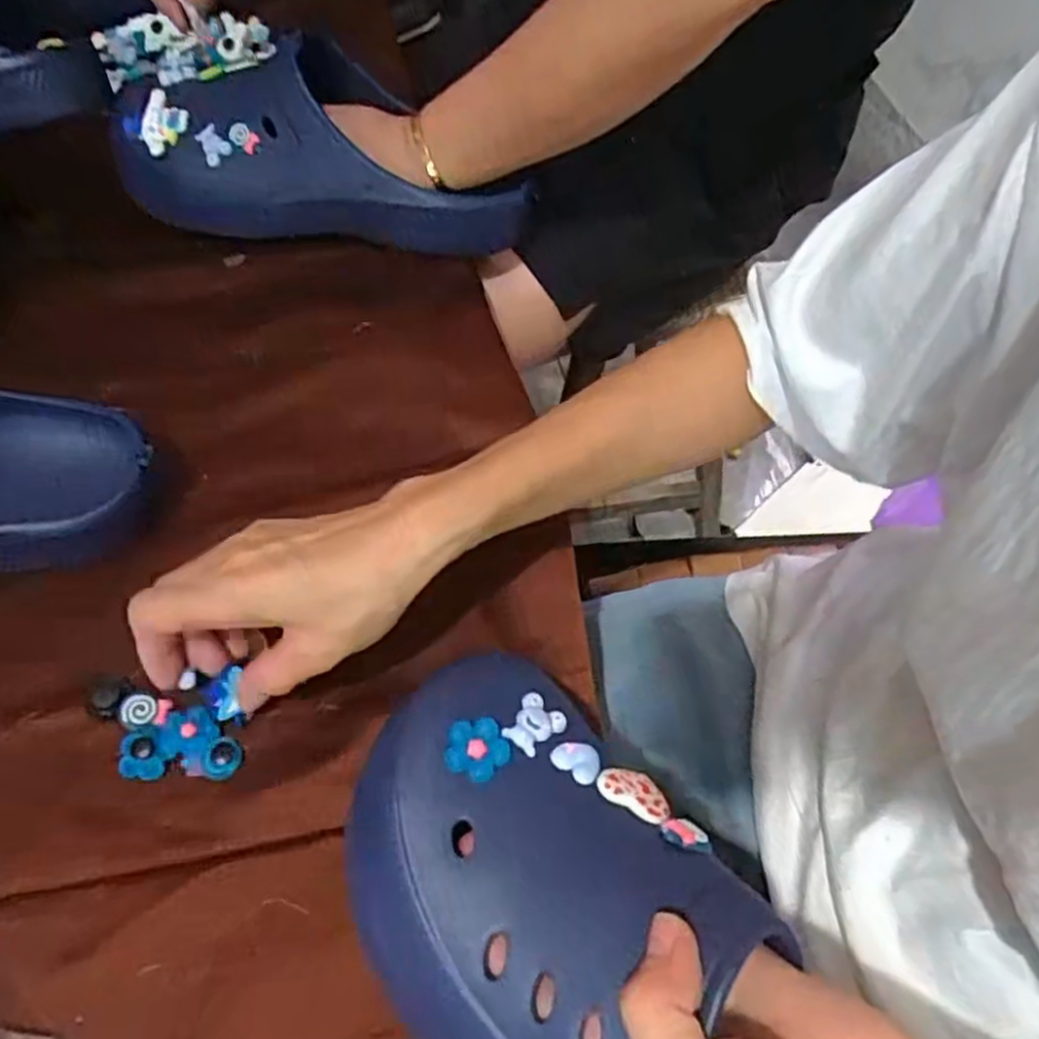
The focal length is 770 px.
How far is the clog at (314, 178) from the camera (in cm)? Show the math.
Edges: (114, 152), (530, 186)
True size ~ 28.5 cm
Apparent size = sqrt((530 - 114)**2 + (186 - 152)**2) = 417 px
Depth = focal length * true size / apparent size = 770 * 28.5 / 417 = 52.6 cm
